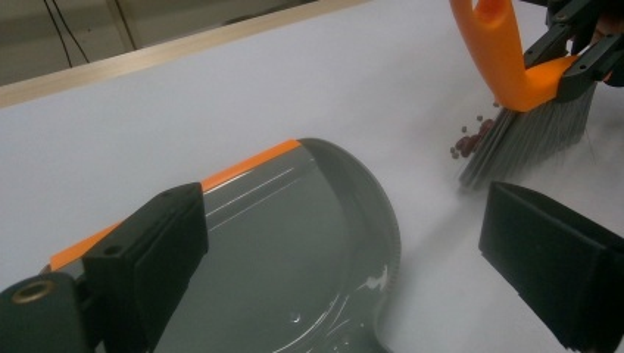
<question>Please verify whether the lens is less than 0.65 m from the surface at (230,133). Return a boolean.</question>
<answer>True</answer>
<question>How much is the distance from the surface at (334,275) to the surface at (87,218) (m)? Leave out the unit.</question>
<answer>0.164</answer>
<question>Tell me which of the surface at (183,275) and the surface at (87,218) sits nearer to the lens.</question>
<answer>surface at (183,275)</answer>
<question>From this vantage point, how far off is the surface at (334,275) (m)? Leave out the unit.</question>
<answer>0.181</answer>
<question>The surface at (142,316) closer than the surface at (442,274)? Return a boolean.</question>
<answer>True</answer>
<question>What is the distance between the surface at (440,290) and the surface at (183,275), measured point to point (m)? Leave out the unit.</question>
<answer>0.147</answer>
